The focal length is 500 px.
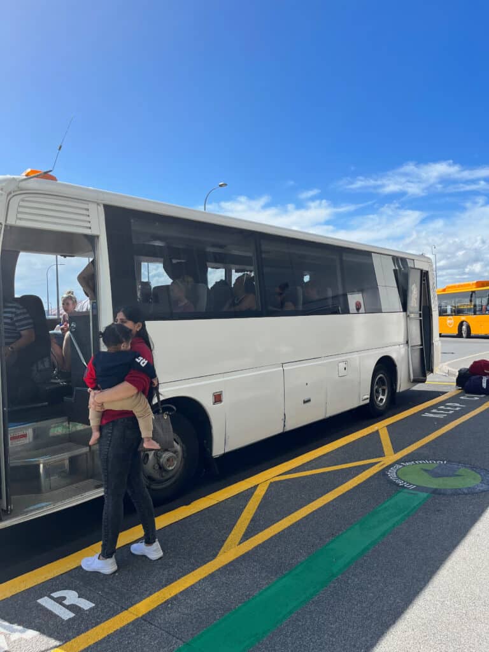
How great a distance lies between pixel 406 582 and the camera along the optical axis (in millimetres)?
3324

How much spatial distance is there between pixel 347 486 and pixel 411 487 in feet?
2.04

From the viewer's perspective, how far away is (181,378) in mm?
4812

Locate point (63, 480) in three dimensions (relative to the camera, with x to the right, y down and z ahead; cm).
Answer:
(-152, 130, 425)

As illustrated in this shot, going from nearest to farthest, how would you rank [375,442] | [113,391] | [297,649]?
[297,649]
[113,391]
[375,442]

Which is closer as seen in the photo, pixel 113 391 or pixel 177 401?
pixel 113 391

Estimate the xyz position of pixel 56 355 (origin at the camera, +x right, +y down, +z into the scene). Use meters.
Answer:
(-2.09, 0.33, 5.61)

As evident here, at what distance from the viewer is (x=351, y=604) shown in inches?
122

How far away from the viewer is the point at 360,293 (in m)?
8.00

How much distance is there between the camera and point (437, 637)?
2.77 meters

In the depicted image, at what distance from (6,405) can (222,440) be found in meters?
2.32

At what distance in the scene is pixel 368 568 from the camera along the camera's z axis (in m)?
3.52

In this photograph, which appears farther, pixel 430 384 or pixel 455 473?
pixel 430 384

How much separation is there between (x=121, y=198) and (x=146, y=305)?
3.20 ft

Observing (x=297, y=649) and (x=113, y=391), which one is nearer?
(x=297, y=649)

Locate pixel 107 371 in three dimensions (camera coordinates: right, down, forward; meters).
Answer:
(-0.92, 0.31, 3.40)

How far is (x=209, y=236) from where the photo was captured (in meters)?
5.34

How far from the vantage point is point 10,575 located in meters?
3.60

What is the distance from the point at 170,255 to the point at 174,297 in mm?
418

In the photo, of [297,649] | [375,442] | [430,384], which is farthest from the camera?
[430,384]

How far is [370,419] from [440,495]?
11.7 ft

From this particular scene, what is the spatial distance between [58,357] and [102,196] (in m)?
2.12

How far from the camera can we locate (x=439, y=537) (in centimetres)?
396
